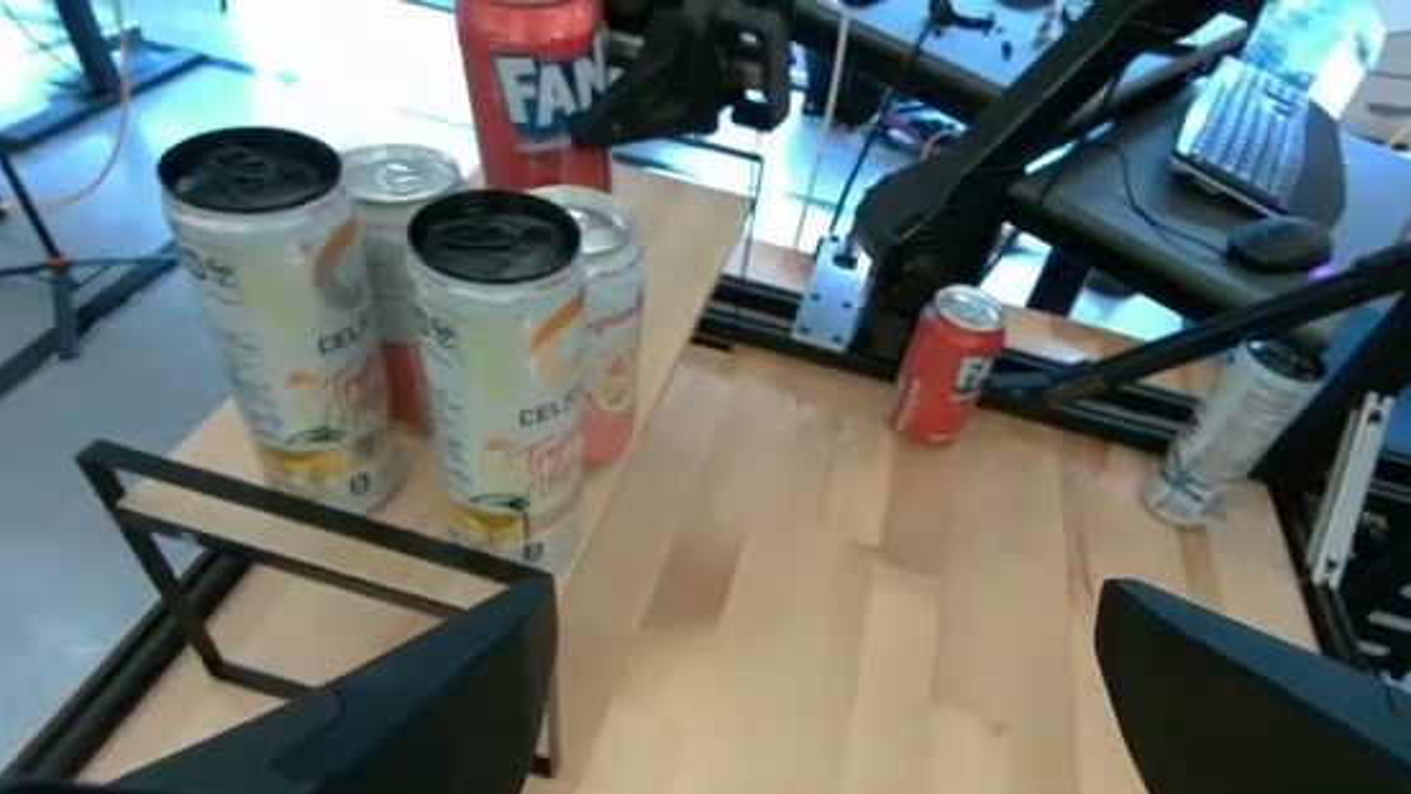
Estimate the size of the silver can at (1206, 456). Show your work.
Real span ≈ 15.9 cm
Edges: (1159, 516), (1295, 346)
Apparent span = √((1295 − 1159)² + (516 − 346)²) = 218 px
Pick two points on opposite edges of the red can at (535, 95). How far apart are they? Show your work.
Real span ≈ 5.8 cm
Edges: (470, 99), (598, 93)
Apparent span = √((598 − 470)² + (99 − 93)²) = 128 px
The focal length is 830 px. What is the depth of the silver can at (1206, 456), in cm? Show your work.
Depth = focal length × real span ÷ apparent span = 830 × 15.9 ÷ 218 = 60.5 cm
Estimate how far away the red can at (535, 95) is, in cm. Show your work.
Depth = focal length × real span ÷ apparent span = 830 × 5.8 ÷ 128 = 37.6 cm
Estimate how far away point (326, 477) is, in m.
0.341
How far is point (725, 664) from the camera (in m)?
0.513
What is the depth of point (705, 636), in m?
0.526
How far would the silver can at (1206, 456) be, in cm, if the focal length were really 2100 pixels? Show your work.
Depth = focal length × real span ÷ apparent span = 2100 × 15.9 ÷ 218 = 153.2 cm
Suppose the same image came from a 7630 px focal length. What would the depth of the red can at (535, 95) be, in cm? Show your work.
Depth = focal length × real span ÷ apparent span = 7630 × 5.8 ÷ 128 = 345.7 cm
